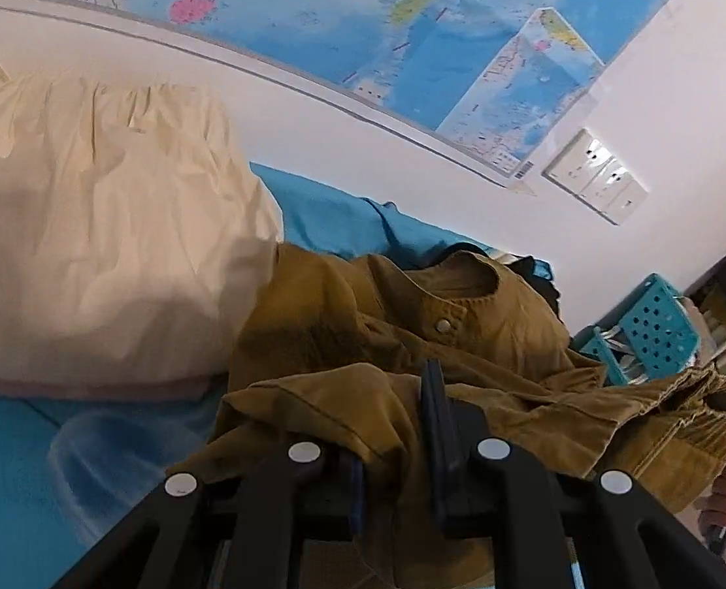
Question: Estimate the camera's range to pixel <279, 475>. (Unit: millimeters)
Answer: 71mm

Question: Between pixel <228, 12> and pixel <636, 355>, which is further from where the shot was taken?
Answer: Pixel <636, 355>

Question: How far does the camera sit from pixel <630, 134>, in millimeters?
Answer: 445mm

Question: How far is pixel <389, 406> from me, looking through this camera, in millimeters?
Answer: 94mm

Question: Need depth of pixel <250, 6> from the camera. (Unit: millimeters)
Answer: 257mm

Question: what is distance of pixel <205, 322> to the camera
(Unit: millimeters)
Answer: 240mm

